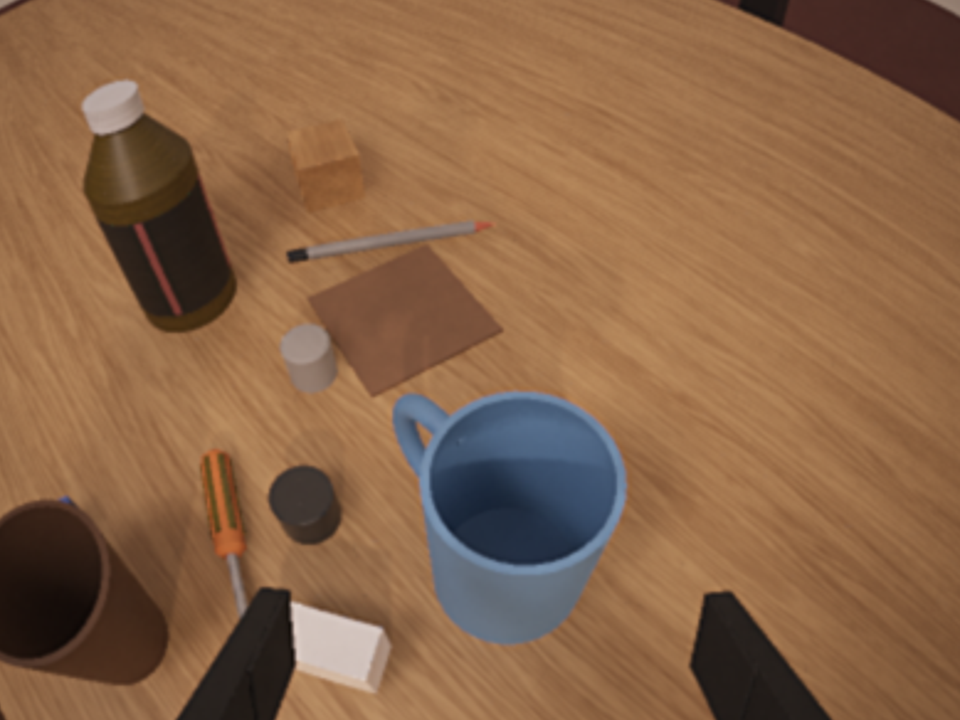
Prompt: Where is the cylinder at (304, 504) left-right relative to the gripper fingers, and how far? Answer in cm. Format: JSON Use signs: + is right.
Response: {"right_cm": -7.7}

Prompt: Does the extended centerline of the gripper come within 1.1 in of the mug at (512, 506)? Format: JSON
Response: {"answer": false}

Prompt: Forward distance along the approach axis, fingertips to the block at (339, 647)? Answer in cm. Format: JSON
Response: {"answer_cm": 9.6}

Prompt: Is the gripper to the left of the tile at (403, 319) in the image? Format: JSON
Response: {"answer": false}

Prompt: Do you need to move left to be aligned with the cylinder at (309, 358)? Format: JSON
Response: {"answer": true}

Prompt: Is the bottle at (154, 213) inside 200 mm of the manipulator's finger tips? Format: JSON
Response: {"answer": false}

